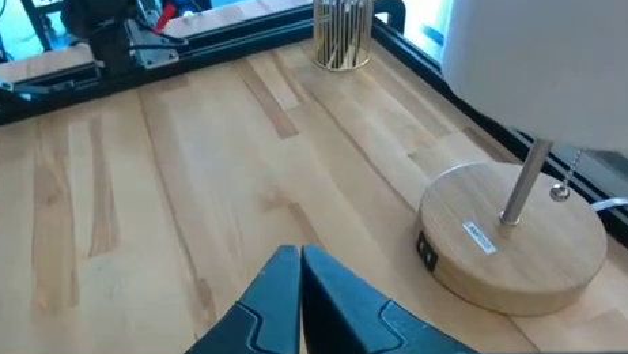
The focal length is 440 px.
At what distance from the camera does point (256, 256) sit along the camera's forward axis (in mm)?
397

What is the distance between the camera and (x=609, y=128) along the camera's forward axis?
226 millimetres

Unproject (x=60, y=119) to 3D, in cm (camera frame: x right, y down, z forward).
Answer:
(-34.0, -7.8, 55.9)

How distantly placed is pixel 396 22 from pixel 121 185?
47.7cm

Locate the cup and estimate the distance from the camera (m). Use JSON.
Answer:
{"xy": [344, 26], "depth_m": 0.581}

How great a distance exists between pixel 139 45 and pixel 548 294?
55.6cm

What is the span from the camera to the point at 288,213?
0.43m

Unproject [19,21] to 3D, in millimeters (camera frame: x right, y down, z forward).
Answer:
(-1632, -867, 2291)

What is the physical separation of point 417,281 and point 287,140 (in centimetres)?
22.0

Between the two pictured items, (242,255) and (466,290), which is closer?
(466,290)

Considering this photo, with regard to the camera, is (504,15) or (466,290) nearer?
(504,15)

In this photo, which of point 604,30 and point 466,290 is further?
point 466,290

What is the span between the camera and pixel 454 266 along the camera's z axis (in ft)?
1.15

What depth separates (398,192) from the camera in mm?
450

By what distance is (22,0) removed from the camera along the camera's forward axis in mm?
2199

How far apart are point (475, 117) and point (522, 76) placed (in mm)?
305

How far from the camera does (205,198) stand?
17.72 inches

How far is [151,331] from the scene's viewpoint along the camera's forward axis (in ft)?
1.13
